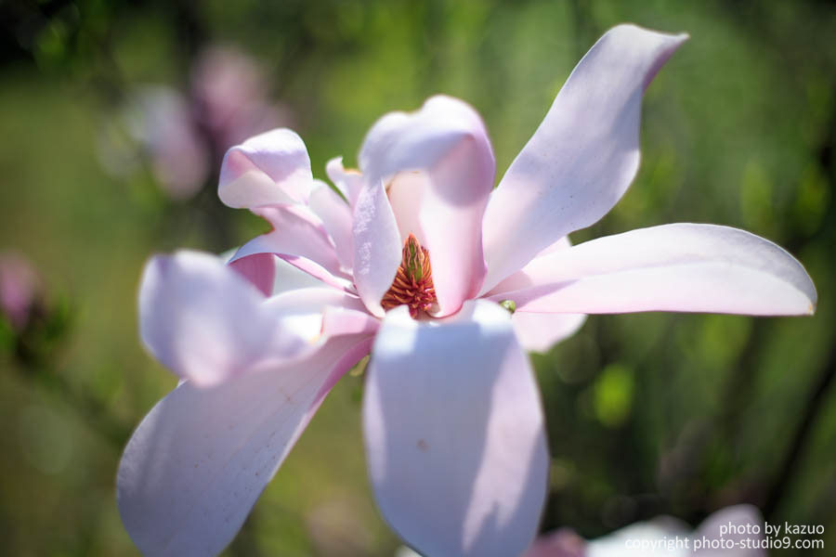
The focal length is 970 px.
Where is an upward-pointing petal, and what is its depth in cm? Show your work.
Pixel: (576, 151)
Edges: (485, 291), (654, 32)
Span in the image = √((654 - 485)² + (291 - 32)²) = 309 px
Real span ≈ 7.2 cm
Distance from the camera = focal length × real span / span in the image = 970 × 7.2 / 309 = 22.6 cm
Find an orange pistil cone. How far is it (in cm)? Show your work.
Pixel: (411, 280)
Edges: (412, 317), (417, 239)
Span in the image = √((417 - 412)² + (317 - 239)²) = 78 px
Real span ≈ 2.1 cm
Distance from the camera = focal length × real span / span in the image = 970 × 2.1 / 78 = 26.1 cm
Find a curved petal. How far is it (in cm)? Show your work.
Pixel: (667, 274)
Edges: (497, 288), (806, 274)
Span in the image = √((806 - 497)² + (288 - 274)²) = 309 px
Real span ≈ 7.0 cm
Distance from the camera = focal length × real span / span in the image = 970 × 7.0 / 309 = 22.0 cm
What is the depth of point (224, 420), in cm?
22.1
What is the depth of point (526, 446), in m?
0.19
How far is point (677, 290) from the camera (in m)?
0.21
